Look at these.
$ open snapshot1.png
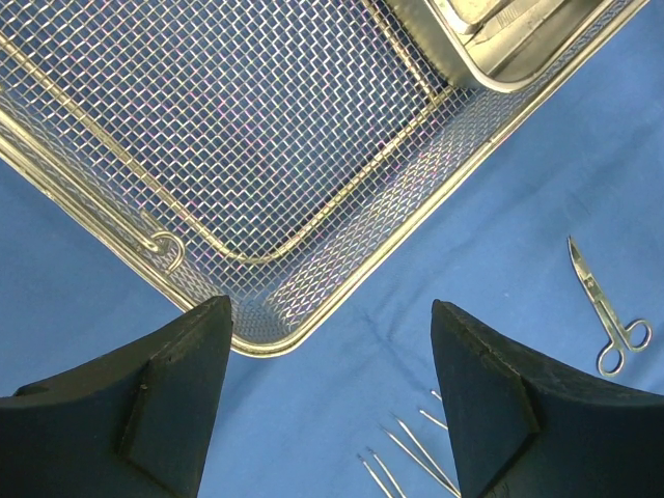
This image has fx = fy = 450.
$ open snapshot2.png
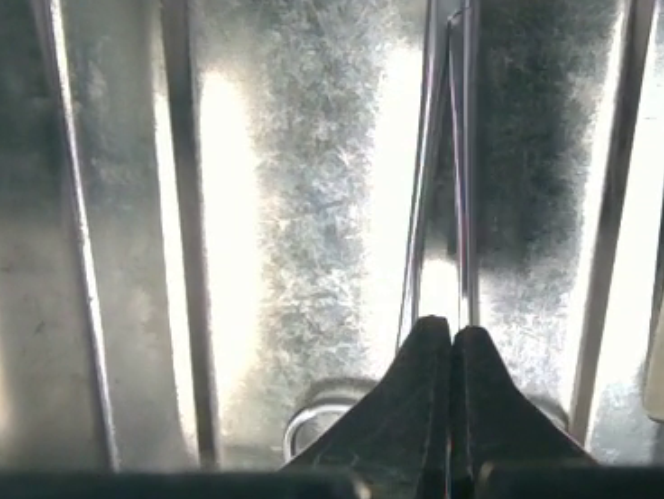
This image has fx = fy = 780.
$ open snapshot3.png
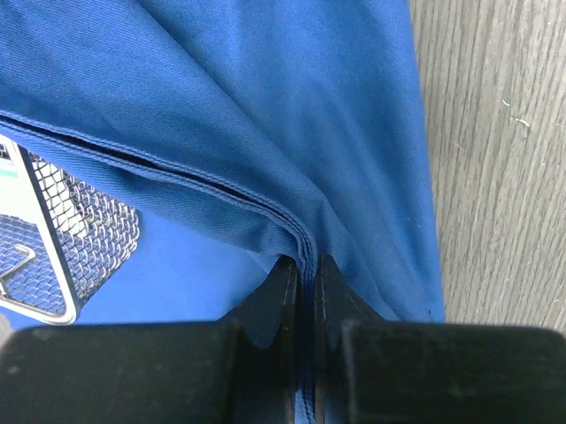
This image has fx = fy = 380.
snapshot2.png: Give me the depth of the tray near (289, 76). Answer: 16.0 centimeters
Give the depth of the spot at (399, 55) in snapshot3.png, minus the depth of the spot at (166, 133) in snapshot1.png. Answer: -9.7 centimeters
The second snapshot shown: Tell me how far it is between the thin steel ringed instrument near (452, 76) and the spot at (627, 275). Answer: 5.6 centimeters
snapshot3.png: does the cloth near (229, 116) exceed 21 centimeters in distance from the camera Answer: no
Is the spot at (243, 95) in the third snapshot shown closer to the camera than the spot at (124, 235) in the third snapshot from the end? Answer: yes
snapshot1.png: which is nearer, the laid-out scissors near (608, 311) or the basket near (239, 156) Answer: the basket
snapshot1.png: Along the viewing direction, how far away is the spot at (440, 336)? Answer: 13.2 centimeters
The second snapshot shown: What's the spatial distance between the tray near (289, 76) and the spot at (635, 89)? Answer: 6.8 centimeters
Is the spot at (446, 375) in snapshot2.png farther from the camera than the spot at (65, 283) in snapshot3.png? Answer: no
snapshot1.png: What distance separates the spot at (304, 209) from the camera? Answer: 26.6 centimeters
